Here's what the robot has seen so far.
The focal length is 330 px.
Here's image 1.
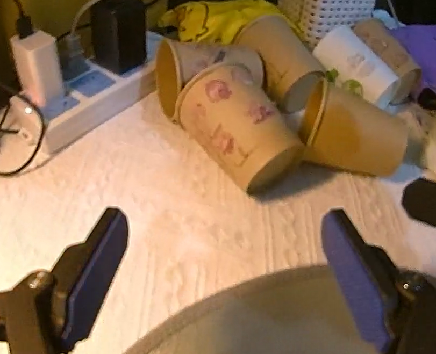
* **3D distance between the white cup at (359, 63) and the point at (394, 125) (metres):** 0.09
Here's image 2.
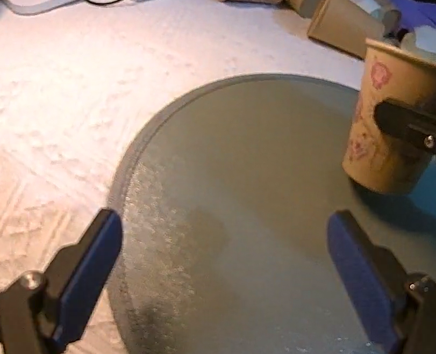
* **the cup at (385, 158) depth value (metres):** 0.17
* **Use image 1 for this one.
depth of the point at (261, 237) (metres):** 0.22
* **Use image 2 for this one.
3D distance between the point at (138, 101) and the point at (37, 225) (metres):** 0.12
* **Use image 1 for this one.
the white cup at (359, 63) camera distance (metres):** 0.29
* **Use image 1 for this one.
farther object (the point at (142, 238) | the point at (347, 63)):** point at (347, 63)
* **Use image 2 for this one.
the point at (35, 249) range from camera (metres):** 0.14
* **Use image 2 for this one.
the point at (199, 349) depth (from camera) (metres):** 0.13
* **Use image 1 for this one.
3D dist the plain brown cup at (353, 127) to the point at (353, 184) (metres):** 0.05
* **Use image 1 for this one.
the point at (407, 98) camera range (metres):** 0.34
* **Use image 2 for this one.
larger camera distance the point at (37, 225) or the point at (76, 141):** point at (76, 141)
